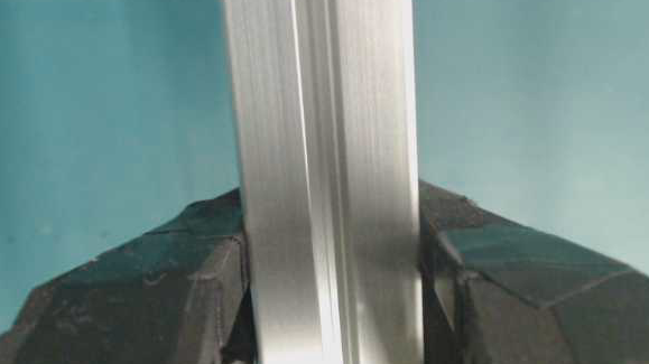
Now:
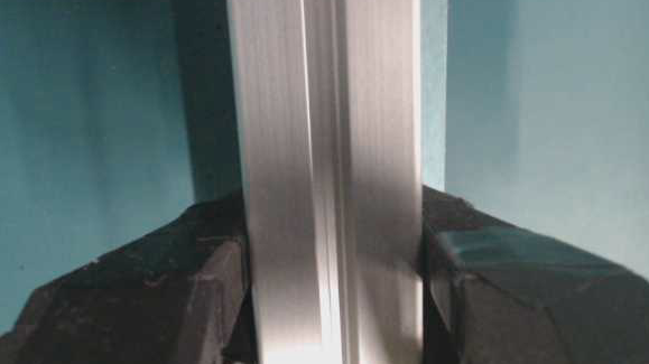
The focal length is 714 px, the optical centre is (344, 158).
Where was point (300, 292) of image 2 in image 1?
moved
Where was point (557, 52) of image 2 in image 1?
[462, 21]
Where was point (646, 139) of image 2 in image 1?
[518, 73]
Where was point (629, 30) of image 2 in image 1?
[503, 8]
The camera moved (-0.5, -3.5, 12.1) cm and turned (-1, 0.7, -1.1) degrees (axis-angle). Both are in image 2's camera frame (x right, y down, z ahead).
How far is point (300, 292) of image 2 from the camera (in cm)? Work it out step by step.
Same point in image 1: it moved, so can't triangulate
Estimated depth ~ 12.0 cm
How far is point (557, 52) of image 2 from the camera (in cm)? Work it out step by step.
Same point in image 1: (462, 21)
Lens distortion: small
Without the rotation = (462, 21) rotated by (1, -0.7, 1.1) degrees = (456, 11)
Parallax in x = 456 - 557 = -101 px
Pixels from centre = 456 - 344 = 112 px
Depth = (focal length * move right - pixels from centre * move ahead) / parallax = (714 * (-0.5) - 112 * 12.1) / (-101) = (-357 - 1355.2) / (-101) = -1712.2 / (-101) = 17.0 cm
